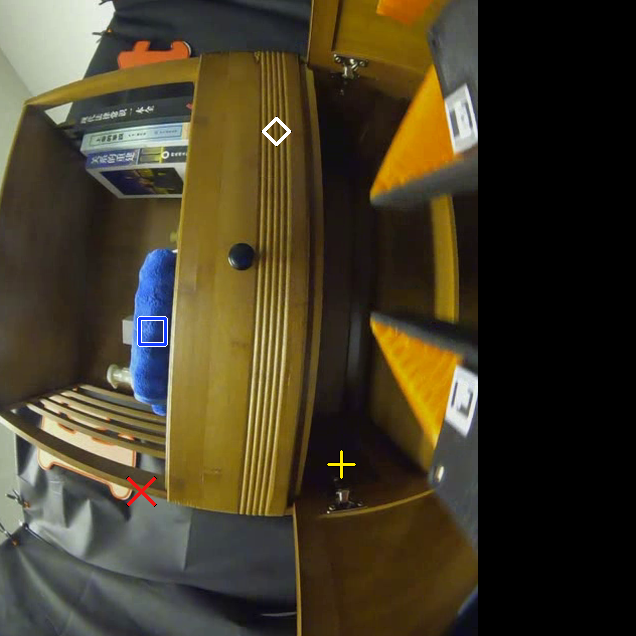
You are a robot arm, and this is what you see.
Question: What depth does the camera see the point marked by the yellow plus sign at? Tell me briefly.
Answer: The camera is 0.404m from the point marked by the yellow plus sign.

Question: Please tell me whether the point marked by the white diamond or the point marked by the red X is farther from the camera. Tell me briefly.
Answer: The more distant is the point marked by the red X.

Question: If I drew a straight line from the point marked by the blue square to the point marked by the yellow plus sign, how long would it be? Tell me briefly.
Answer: Around 0.338m, point to point.

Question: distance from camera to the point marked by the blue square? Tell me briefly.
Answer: About 0.329m from the camera.

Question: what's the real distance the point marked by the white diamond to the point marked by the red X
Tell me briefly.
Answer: That's roughly 0.437m.

